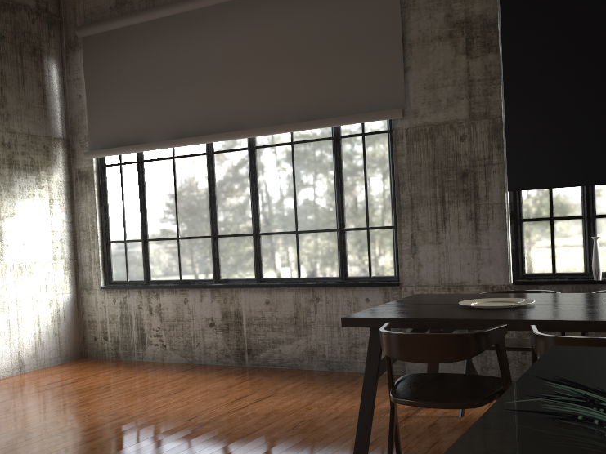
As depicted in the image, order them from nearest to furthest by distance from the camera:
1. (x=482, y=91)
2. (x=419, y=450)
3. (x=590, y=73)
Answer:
1. (x=419, y=450)
2. (x=590, y=73)
3. (x=482, y=91)

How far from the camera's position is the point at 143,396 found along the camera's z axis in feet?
24.0

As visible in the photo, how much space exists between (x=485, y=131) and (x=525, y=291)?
1.81 metres

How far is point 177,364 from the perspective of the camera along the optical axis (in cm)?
906

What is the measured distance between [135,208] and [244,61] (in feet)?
8.18

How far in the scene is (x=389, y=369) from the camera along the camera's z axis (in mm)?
4659

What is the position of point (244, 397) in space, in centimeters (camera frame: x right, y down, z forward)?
(-58, 168, 707)

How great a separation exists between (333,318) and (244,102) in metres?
2.75

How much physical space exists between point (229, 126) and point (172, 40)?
1.39 m

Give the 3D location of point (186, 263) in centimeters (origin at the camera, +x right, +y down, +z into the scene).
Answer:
(-148, 47, 920)

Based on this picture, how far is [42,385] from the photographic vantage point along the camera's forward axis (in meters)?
8.10

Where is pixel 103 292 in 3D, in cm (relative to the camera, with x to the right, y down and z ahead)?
(-271, 89, 973)

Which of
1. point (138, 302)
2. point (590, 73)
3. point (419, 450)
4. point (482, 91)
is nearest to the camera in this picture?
point (419, 450)

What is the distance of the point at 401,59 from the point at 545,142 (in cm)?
170

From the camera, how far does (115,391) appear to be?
7.61 metres

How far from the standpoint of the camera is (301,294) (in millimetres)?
8331

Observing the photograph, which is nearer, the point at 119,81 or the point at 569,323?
the point at 569,323

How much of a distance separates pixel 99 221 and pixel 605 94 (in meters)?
6.39

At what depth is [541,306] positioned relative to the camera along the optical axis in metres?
5.05

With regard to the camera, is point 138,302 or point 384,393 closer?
point 384,393

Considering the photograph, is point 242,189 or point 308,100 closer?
point 308,100

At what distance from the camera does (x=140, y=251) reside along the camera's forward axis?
955cm

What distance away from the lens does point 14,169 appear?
905 centimetres
